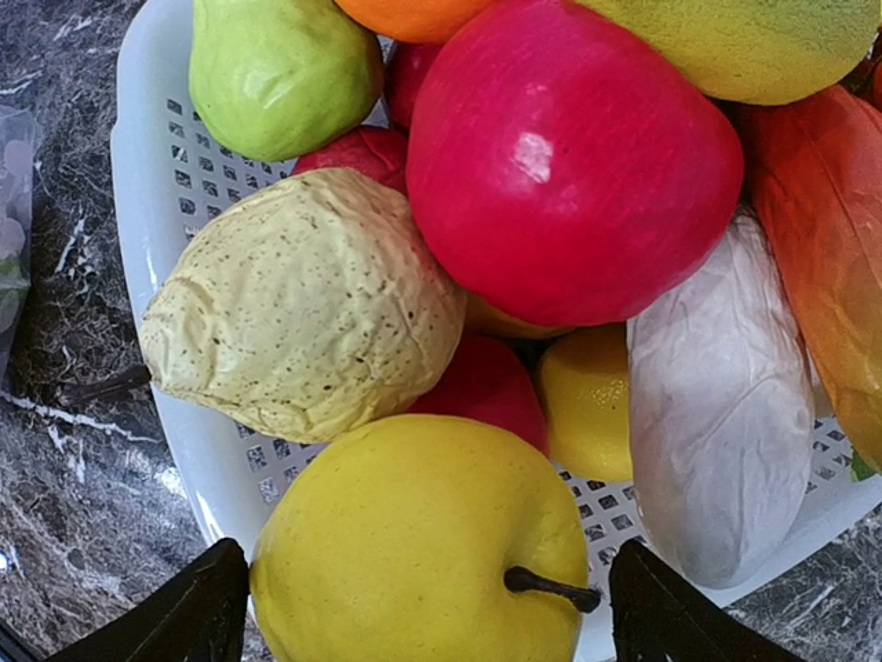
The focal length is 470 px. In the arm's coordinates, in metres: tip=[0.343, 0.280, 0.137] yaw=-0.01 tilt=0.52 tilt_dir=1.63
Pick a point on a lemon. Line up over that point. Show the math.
Lemon: at (583, 371)
Going straight down, the gripper lands at: (429, 571)
Offset right in the picture ≈ 0.051 m
Offset up in the picture ≈ 0.043 m
Picture right, in the arm's axes = (cos(yaw), sin(yaw)) = (cos(-0.01), sin(-0.01)) = (1.000, -0.010)
Picture up, in the arm's axes = (-sin(yaw), cos(yaw)) = (0.010, 1.000)
Move = offset right × picture right + offset up × picture up = 0.051 × (1.000, -0.010) + 0.043 × (0.010, 1.000) = (0.051, 0.042) m
Target = tip + move = (0.343, 0.280) + (0.051, 0.042) = (0.394, 0.322) m
Length of the move = √(0.051² + 0.042²) = 0.066 m
Lined up before moving (within 0.02 m)? 0.066 ≥ 0.02, so no
